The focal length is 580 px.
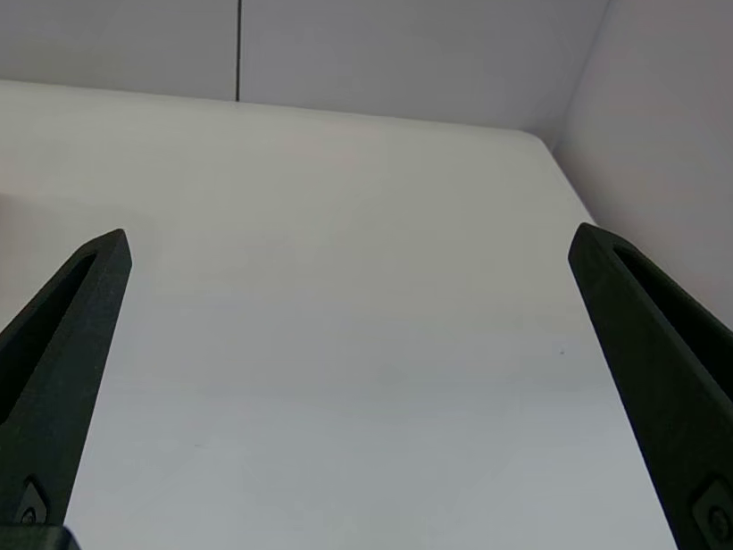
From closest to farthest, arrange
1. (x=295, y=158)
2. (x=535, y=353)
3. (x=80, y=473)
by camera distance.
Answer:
(x=80, y=473) < (x=535, y=353) < (x=295, y=158)

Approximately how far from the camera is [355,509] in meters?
0.345

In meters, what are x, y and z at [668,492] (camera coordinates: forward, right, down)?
(0.097, 0.047, 0.034)

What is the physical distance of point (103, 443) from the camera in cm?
34.8

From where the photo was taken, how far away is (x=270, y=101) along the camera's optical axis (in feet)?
2.589

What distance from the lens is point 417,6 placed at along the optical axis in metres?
0.729

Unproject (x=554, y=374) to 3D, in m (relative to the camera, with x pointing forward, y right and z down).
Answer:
(0.458, 0.141, 0.075)

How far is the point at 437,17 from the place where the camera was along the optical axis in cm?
74.0

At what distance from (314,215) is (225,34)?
0.322m

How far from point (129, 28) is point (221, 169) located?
0.267 m

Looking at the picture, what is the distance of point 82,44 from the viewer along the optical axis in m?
0.728

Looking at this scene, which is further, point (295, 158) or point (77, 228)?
point (295, 158)

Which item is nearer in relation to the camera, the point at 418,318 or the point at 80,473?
the point at 80,473

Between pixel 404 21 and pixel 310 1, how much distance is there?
0.123 meters

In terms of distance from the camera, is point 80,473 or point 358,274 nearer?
point 80,473

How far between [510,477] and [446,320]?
0.144 meters

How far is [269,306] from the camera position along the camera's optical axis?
47.1cm

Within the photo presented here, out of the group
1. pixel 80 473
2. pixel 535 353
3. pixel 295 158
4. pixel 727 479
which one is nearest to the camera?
pixel 727 479

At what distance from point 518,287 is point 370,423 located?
21.5 cm

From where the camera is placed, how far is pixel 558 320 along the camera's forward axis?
0.511 meters

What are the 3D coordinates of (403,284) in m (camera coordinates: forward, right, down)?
(0.521, 0.031, 0.008)

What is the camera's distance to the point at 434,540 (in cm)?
33.8

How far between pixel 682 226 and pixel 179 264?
0.474 metres
